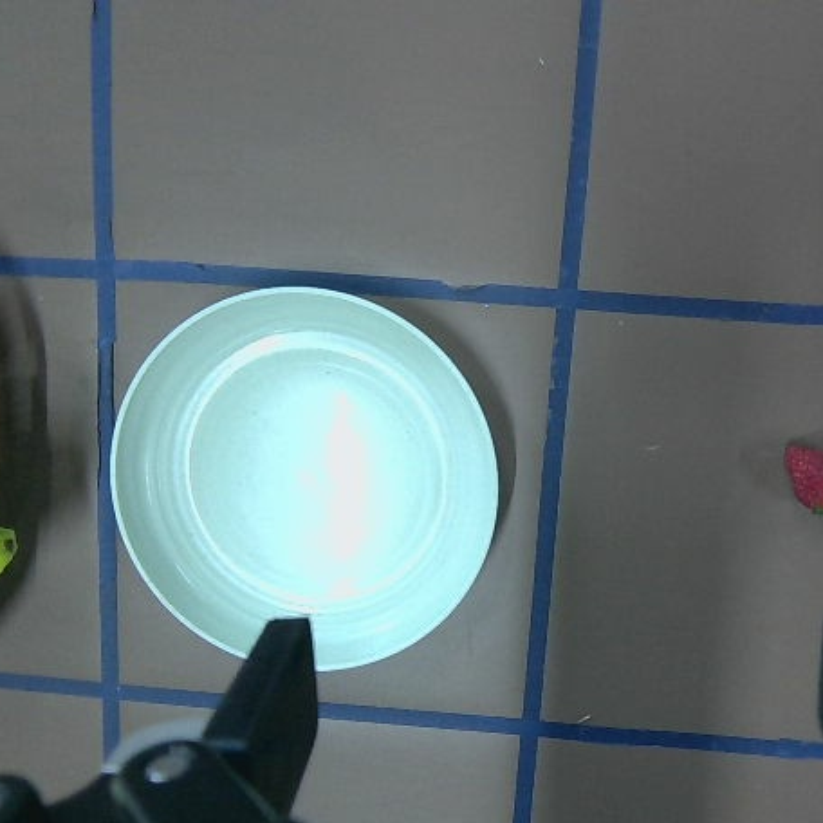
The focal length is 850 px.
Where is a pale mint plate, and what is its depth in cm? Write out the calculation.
Position in the image: (304, 452)
Edge pixels: (112, 445), (495, 507)
Apparent size = sqrt((495 - 112)**2 + (507 - 445)**2) = 388 px
Actual size ~ 19.5 cm
Distance = focal length * actual size / apparent size = 850 * 19.5 / 388 = 42.7 cm
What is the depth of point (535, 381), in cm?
43.3
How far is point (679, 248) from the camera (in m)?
0.417
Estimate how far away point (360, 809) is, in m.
0.484
